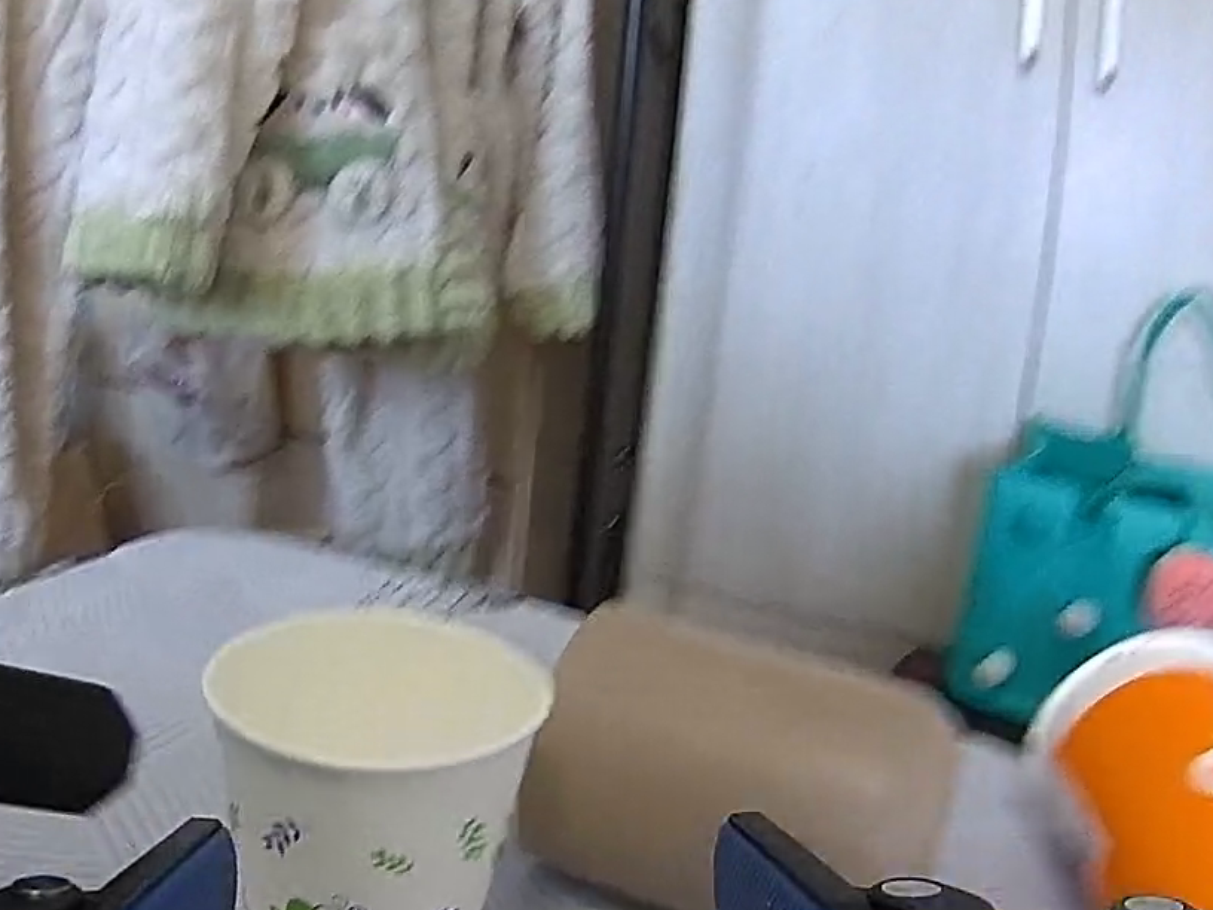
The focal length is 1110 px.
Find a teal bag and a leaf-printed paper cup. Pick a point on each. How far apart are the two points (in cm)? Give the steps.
Teal bag: at (1105, 541), depth ~ 70.5 cm
Leaf-printed paper cup: at (336, 776), depth ~ 20.0 cm
Gap in the image plane ~ 48.8 cm
Depth gap = 70.5 - 20.0 = 50.5 cm
Distance = sqrt(gap in the image plane**2 + depth gap**2) = sqrt(48.8**2 + 50.5**2) = 70.2 cm
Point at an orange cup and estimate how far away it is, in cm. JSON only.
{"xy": [1163, 744], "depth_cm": 27.0}
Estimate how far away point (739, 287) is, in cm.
96.5
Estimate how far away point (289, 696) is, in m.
0.236
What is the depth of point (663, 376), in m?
1.017
